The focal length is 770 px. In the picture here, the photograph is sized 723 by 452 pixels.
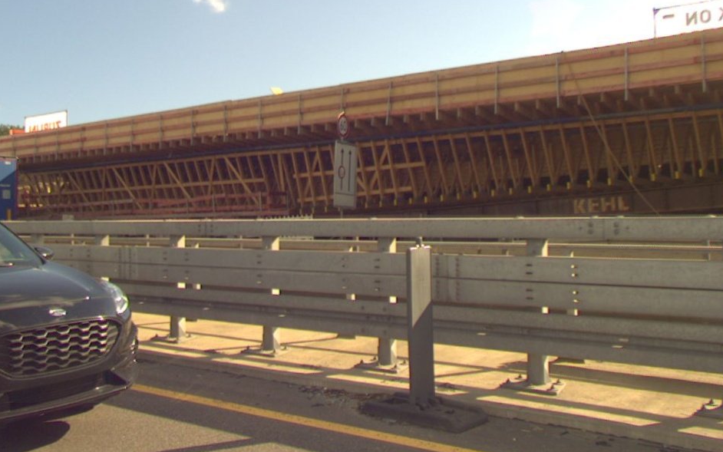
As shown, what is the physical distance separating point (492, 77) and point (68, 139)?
20556mm

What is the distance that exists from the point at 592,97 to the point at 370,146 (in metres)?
8.23

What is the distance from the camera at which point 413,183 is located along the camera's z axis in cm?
2758

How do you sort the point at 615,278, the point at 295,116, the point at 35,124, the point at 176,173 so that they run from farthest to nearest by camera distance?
the point at 35,124 → the point at 176,173 → the point at 295,116 → the point at 615,278

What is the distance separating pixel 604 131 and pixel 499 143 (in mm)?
3970

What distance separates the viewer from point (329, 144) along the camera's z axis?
28.1m

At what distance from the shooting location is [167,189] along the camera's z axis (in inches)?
1330

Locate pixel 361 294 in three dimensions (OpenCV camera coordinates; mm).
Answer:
(-13, 572, 6752)

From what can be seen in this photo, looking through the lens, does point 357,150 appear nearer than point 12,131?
Yes

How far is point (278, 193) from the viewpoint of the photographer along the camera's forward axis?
33616mm

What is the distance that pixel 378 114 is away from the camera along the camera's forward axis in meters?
25.3

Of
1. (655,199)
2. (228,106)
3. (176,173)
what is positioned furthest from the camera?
(176,173)

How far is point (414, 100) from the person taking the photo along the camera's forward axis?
24727mm

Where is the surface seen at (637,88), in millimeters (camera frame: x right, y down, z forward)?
(7205, -3554, 21395)

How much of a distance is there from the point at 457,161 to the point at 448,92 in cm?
306

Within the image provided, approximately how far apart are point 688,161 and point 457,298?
21.3 m

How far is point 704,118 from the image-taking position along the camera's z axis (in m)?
23.6

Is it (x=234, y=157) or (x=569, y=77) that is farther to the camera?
(x=234, y=157)

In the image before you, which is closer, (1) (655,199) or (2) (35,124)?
(1) (655,199)

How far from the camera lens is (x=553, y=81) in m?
22.4

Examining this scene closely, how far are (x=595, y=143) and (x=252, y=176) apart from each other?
1292 centimetres

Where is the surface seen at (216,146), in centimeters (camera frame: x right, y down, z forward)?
(-585, -311, 3018)

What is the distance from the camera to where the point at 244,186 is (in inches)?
1236
